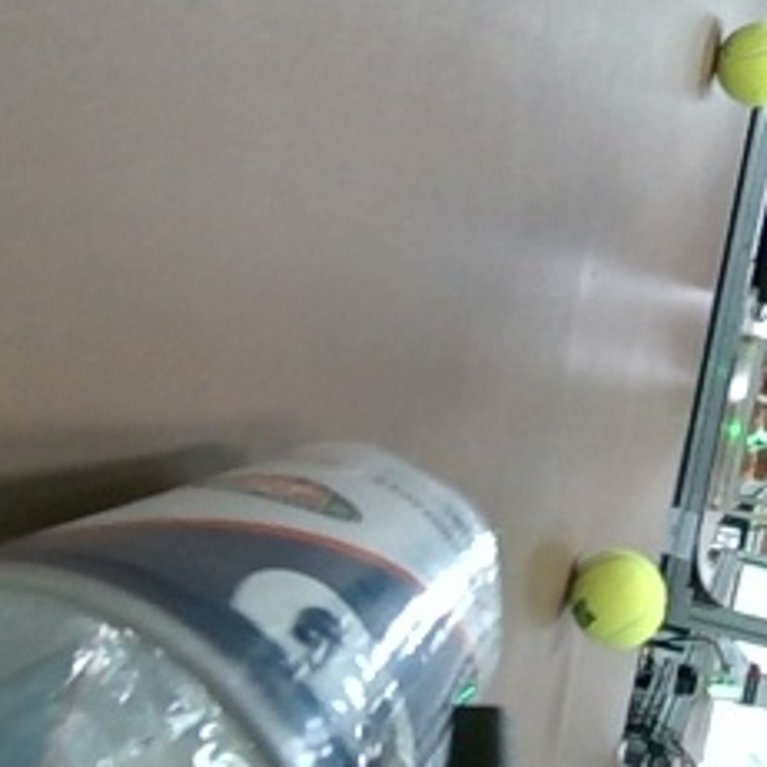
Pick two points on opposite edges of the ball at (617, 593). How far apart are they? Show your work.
Real size ~ 6.8 cm
Opposite edges: (617, 549), (617, 649)
Apparent size = 649 - 549 = 100 px
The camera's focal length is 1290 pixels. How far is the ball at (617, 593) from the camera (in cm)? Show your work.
Distance from the camera = focal length * real size / apparent size = 1290 * 6.8 / 100 = 87.7 cm
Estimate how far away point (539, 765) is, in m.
0.933
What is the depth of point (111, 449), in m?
0.257
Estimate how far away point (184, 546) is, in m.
0.179
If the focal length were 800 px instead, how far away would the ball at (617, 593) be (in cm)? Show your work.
Distance from the camera = focal length * real size / apparent size = 800 * 6.8 / 100 = 54.4 cm
